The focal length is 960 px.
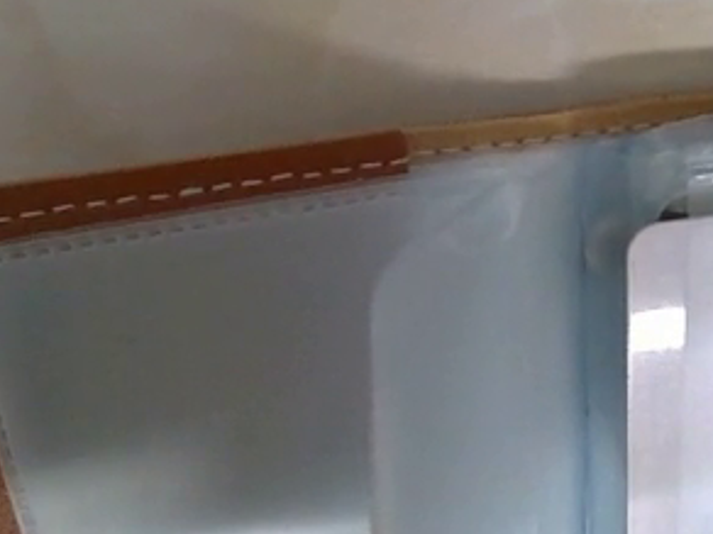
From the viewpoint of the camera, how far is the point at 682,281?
96mm

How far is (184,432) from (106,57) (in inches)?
1.63

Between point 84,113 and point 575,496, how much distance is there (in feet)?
0.232

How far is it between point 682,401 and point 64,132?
7.2cm

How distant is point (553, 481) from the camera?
112 millimetres

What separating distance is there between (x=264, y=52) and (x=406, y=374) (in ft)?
0.124

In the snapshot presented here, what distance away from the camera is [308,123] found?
10.5cm

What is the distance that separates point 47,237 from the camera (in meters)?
0.100

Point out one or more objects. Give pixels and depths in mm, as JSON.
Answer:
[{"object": "thin pale leaf", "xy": [474, 432], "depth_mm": 109}]

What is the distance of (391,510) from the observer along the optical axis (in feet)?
0.366

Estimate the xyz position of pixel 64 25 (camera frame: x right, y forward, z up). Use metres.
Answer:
(-0.030, 0.101, 0.025)

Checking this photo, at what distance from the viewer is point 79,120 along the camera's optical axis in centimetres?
10.4

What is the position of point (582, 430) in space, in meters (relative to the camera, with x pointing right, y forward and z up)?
(0.026, 0.110, -0.019)

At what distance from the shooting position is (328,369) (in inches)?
4.20

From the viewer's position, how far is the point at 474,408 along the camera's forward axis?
0.355 ft
